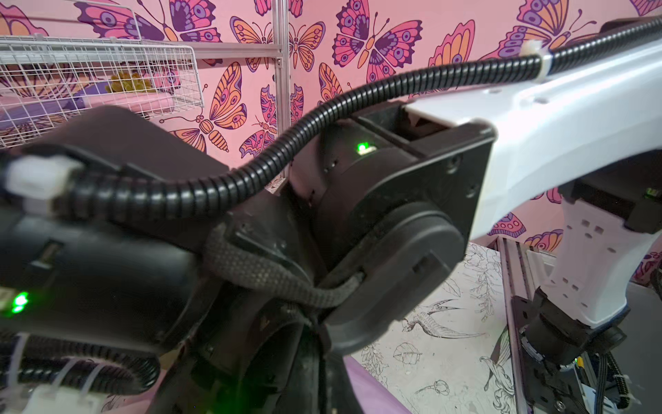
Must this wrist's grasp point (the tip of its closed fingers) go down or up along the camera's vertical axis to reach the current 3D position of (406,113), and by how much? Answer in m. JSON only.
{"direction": "up", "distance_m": 0.084}

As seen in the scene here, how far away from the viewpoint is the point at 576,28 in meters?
0.431

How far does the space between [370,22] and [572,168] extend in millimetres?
639

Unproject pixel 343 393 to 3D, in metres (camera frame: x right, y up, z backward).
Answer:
(0.007, -0.046, -0.060)

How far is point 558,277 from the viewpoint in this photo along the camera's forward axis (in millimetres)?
302

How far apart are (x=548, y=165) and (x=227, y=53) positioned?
67.0 centimetres

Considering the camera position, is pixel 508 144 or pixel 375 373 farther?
pixel 375 373

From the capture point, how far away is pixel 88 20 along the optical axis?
378 mm

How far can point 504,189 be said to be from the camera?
0.088 metres

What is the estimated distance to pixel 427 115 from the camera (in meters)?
0.085

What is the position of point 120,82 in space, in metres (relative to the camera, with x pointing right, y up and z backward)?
(-0.270, 0.154, -0.318)

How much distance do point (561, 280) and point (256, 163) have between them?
0.417m

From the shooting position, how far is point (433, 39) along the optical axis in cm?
54.4

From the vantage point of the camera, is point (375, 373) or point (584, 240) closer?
point (584, 240)

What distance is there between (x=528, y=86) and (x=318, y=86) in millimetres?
714

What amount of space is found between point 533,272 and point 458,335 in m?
0.291

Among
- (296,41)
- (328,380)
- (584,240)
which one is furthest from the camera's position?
(296,41)

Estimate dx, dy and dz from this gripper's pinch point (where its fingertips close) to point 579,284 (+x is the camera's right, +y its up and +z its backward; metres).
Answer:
(0.313, -0.041, -0.183)

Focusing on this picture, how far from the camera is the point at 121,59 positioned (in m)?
0.410

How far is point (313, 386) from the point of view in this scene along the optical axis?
0.062m

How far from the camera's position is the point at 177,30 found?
0.494 m

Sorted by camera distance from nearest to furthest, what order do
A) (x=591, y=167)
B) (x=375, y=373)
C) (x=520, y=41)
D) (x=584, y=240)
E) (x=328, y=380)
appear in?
(x=328, y=380)
(x=591, y=167)
(x=584, y=240)
(x=375, y=373)
(x=520, y=41)

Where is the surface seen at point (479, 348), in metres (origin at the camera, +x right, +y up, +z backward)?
(0.283, -0.240, -0.407)

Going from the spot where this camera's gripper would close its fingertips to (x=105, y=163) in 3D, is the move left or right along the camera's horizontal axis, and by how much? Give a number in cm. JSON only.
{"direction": "left", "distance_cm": 4.7}

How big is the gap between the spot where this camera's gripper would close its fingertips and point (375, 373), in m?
0.355

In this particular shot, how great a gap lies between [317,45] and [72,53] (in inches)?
21.58

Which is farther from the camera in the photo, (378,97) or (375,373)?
(375,373)
